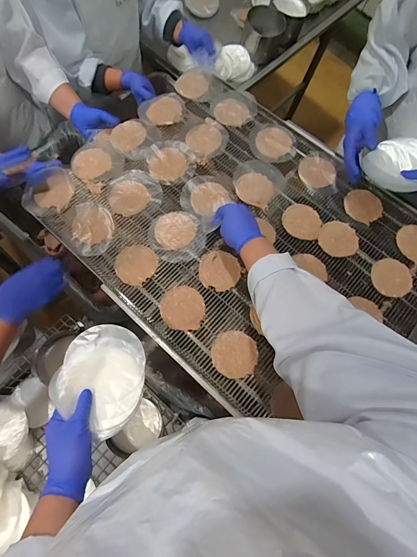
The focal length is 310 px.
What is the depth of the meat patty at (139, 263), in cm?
65.9
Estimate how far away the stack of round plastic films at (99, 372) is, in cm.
48.9
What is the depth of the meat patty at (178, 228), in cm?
68.9
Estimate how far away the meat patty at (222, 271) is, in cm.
66.2
